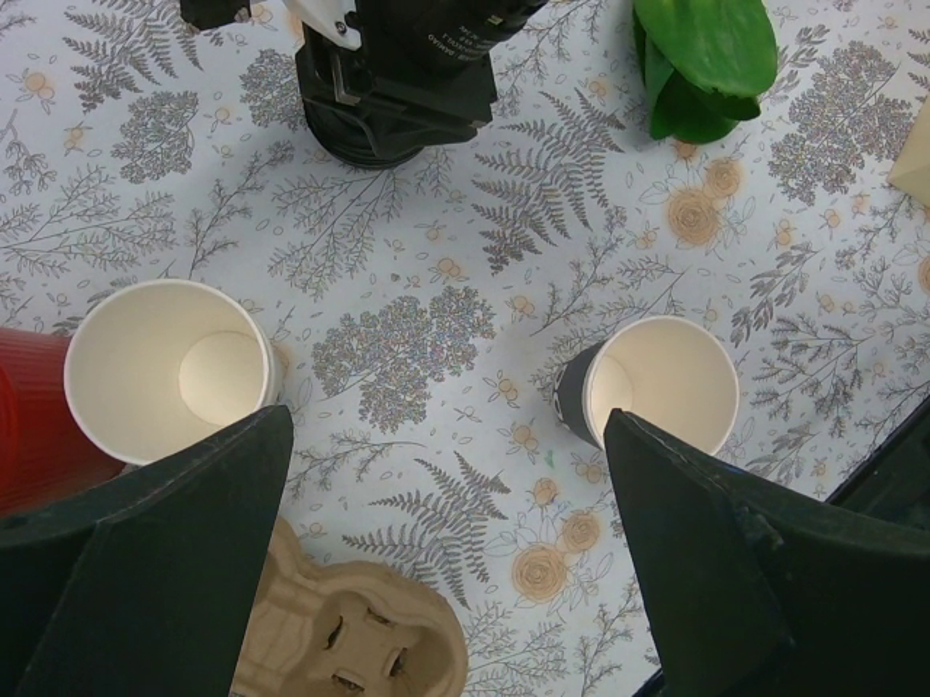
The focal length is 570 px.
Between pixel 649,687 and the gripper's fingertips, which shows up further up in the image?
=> the gripper's fingertips
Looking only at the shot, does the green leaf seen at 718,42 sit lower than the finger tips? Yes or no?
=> no
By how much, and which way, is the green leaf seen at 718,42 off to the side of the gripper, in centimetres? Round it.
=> right by 17cm
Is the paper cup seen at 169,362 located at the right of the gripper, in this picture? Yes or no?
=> no
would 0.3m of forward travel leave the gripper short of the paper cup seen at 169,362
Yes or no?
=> no
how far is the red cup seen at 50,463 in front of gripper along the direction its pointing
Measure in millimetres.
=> 49mm
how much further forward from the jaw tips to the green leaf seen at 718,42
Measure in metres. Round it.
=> 0.32m
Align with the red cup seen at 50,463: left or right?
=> left
